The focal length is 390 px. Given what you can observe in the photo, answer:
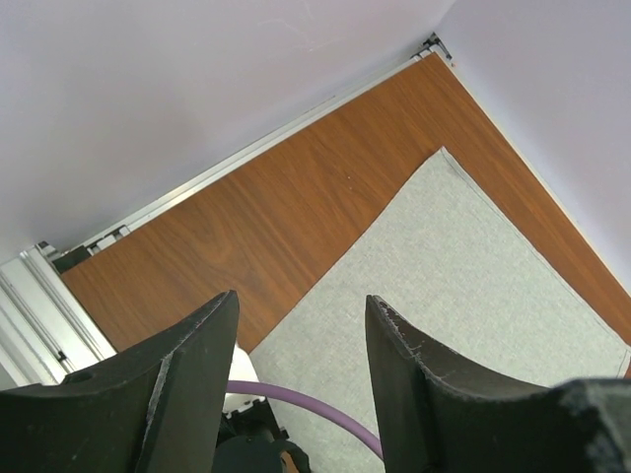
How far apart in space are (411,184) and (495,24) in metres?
0.316

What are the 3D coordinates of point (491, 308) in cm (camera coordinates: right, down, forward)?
(26.6, 10.8, 59.9)

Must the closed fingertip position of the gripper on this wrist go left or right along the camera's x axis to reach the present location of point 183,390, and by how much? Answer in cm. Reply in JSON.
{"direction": "left", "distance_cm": 2.4}

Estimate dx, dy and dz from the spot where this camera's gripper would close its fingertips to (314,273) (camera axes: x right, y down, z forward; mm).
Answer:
(-3, 22, 379)

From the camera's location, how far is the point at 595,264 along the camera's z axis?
694 mm

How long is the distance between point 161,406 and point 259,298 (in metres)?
0.425

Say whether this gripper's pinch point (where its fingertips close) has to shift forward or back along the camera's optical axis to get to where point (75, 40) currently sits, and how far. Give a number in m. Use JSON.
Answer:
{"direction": "forward", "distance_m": 0.091}

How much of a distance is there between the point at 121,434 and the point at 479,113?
76.8 cm

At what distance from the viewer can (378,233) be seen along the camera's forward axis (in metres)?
0.573

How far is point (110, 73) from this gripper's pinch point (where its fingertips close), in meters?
0.250

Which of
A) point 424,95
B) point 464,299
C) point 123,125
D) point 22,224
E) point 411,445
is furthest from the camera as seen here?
point 424,95

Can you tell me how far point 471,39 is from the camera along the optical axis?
2.258ft

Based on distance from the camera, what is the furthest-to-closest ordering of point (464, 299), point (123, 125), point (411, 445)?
point (464, 299)
point (123, 125)
point (411, 445)

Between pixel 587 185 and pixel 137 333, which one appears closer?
pixel 137 333

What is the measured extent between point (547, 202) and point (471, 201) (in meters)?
0.172

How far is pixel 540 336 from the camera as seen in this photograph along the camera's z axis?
61.4 cm

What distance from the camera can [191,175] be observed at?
517mm

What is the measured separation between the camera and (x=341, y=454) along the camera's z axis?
0.476 metres

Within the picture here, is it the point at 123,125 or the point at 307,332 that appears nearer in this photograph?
the point at 123,125

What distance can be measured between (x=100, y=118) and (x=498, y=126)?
657mm

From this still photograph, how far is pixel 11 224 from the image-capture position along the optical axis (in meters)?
0.363

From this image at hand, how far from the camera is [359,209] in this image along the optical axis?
22.63 inches

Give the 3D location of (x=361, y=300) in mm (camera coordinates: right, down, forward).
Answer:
(55, 84, 537)

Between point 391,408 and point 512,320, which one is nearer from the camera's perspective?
point 391,408

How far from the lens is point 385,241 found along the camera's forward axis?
0.573 m

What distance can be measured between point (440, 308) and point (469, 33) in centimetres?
49.6

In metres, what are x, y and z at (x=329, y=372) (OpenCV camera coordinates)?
(0.010, 0.173, 0.498)
